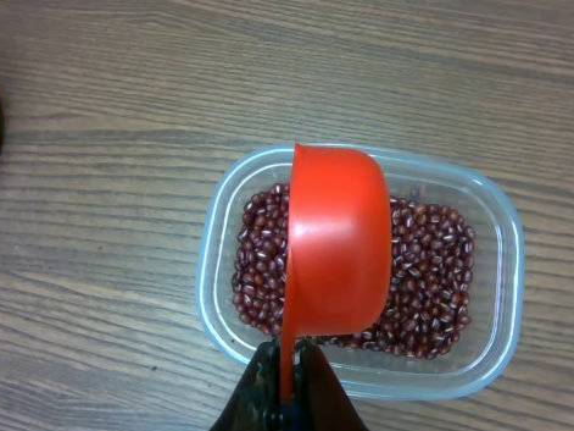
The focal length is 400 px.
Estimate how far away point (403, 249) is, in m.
0.234
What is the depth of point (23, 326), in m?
0.268
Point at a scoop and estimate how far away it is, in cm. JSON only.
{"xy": [339, 260], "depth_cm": 10.3}
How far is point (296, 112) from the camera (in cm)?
28.6
